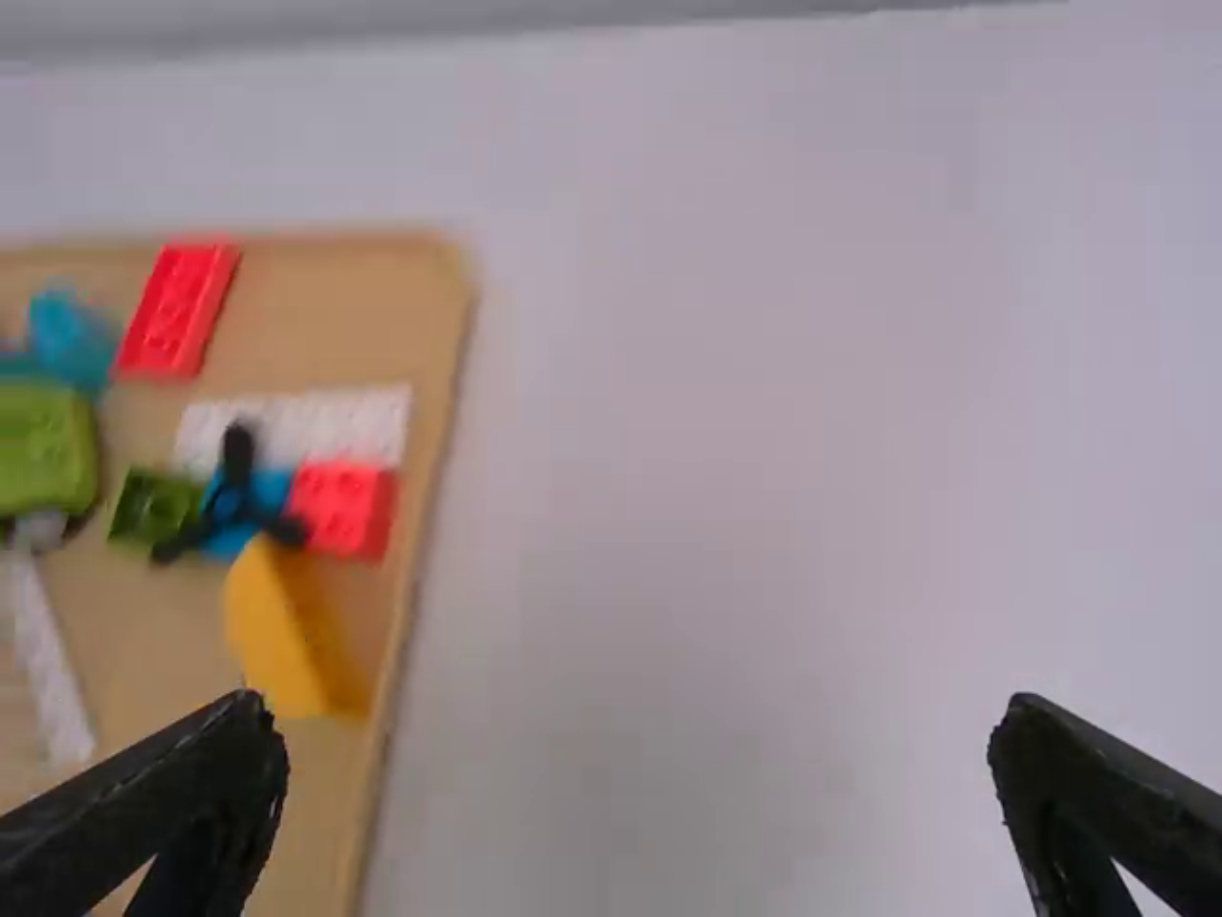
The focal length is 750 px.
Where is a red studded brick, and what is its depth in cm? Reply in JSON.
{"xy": [178, 312], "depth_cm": 30.6}
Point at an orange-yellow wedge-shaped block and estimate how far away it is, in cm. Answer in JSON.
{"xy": [296, 633], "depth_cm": 22.8}
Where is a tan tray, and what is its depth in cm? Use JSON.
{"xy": [392, 308], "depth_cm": 30.4}
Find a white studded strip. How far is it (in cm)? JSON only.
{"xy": [327, 426], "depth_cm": 27.8}
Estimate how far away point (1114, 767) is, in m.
0.073
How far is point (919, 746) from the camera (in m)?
0.222
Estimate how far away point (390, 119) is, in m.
0.343
